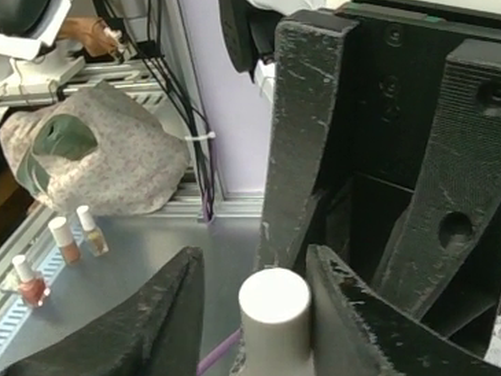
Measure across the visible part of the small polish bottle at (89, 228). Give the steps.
Physical span ≈ 7.2 cm
Opposite edges: (78, 208), (104, 254)
Span in the image = √((104 − 78)² + (254 − 208)²) = 53 px
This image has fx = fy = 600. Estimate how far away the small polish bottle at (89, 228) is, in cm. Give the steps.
Distance = focal length × physical span / span in the image = 600 × 7.2 / 53 = 81.5 cm
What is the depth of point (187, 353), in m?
0.101
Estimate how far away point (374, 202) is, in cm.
18.3
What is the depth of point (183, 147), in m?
0.879
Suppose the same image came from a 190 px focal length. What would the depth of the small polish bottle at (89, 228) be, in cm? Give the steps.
Distance = focal length × physical span / span in the image = 190 × 7.2 / 53 = 25.8 cm
